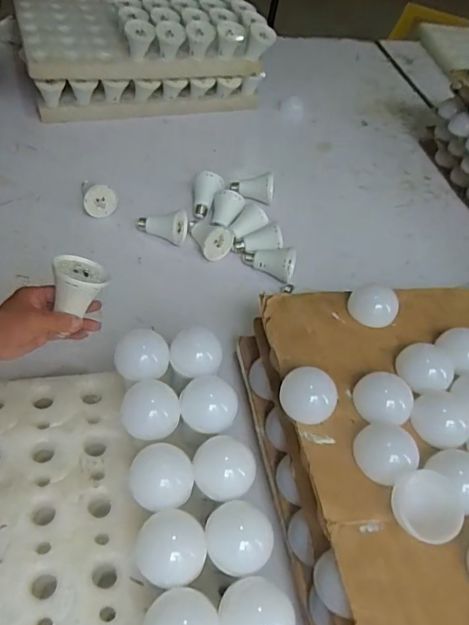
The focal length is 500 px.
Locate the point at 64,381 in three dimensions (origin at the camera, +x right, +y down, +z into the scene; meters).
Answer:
(-0.223, 0.091, 0.631)

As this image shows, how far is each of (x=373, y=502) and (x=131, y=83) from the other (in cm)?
102.6

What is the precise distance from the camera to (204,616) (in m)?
0.430

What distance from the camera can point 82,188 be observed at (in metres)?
0.965

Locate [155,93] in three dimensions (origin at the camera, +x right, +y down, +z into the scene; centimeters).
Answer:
(-19.1, -52.7, 117.7)

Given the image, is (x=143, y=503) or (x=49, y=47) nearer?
(x=143, y=503)

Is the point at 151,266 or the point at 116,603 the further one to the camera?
the point at 151,266

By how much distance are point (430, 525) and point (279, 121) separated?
106.1 centimetres

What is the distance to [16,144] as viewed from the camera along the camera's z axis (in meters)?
1.058

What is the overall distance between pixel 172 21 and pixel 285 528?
3.484 ft

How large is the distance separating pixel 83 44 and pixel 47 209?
434 millimetres

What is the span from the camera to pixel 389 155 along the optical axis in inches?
50.45

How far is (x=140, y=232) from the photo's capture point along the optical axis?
93.5 centimetres

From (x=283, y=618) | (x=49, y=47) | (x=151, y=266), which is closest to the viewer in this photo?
(x=283, y=618)

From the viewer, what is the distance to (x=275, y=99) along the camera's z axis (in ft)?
4.287

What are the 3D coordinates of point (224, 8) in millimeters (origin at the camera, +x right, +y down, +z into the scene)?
(-28, -746, 1219)

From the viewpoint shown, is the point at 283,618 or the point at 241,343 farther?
the point at 241,343

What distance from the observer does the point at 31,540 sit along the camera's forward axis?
0.507 metres

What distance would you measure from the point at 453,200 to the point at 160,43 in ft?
2.533

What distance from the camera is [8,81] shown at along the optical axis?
4.144ft

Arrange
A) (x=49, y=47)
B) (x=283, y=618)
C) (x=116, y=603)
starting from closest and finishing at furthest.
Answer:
1. (x=283, y=618)
2. (x=116, y=603)
3. (x=49, y=47)

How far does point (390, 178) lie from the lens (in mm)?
1228

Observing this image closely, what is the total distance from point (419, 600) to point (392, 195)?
2.957 feet
